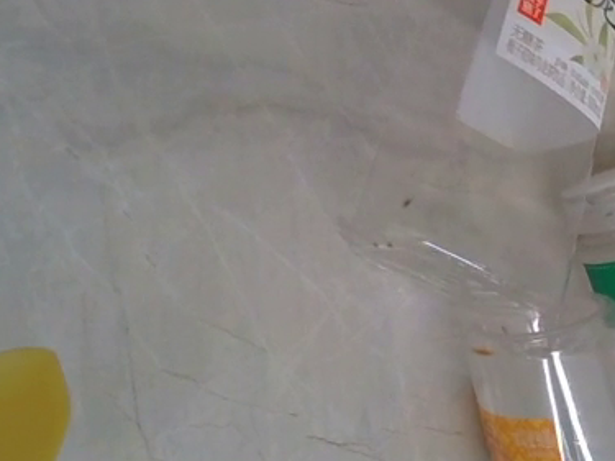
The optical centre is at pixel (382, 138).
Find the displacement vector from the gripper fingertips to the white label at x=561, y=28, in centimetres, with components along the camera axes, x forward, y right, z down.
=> (13.6, 6.3, -7.4)
